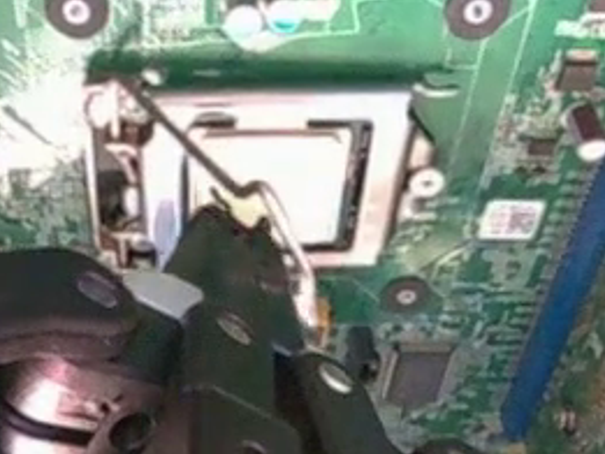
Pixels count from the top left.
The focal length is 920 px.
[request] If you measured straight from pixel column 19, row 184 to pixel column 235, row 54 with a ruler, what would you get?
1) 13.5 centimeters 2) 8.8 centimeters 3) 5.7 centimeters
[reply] 3) 5.7 centimeters
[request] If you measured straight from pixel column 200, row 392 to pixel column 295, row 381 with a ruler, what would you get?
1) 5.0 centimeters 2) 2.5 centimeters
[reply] 2) 2.5 centimeters
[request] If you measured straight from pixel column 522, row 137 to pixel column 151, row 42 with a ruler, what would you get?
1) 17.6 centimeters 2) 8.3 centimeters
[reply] 2) 8.3 centimeters
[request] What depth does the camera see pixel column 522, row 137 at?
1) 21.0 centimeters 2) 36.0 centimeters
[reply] 1) 21.0 centimeters
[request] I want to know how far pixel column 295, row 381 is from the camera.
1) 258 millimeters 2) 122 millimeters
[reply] 2) 122 millimeters
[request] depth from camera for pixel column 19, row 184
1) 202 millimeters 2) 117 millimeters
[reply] 1) 202 millimeters
